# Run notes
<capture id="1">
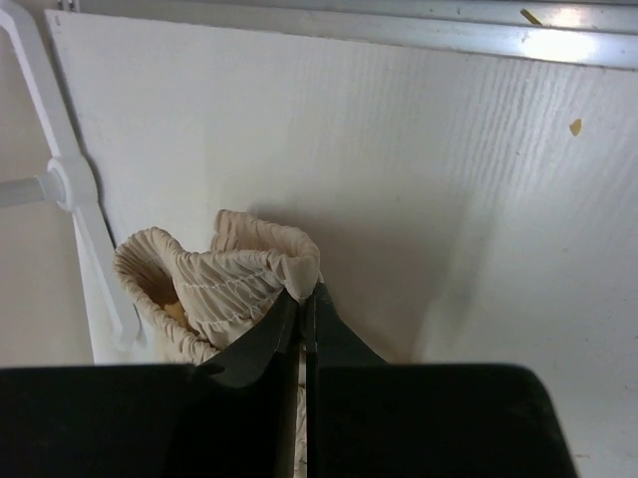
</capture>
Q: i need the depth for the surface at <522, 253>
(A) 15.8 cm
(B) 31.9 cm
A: A
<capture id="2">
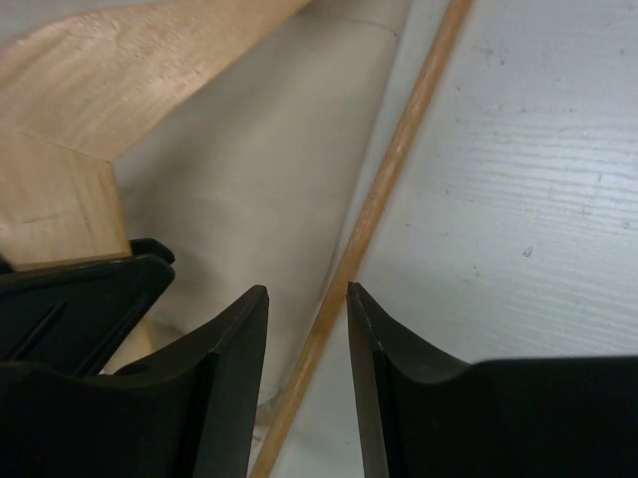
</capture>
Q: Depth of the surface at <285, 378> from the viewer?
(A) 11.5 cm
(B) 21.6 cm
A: B
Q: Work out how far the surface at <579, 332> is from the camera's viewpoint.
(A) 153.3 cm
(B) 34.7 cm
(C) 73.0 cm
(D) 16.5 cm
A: D
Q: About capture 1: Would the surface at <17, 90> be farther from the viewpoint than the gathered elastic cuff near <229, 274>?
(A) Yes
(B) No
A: A
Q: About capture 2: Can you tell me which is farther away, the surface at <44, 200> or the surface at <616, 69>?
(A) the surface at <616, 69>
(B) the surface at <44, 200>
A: A
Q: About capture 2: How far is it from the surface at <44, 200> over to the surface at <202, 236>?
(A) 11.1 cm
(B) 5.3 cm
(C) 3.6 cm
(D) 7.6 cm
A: D
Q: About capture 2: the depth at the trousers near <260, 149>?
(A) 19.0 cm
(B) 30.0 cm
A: A
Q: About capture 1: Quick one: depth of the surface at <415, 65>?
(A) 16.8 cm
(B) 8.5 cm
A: A
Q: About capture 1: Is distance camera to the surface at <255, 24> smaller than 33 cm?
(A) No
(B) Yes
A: B
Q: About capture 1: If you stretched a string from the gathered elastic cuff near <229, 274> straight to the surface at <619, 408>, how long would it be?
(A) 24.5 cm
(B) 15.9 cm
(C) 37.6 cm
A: B
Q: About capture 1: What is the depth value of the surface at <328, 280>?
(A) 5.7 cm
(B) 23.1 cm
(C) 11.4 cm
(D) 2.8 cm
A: B
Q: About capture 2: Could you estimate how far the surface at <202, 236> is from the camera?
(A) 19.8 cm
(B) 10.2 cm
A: A
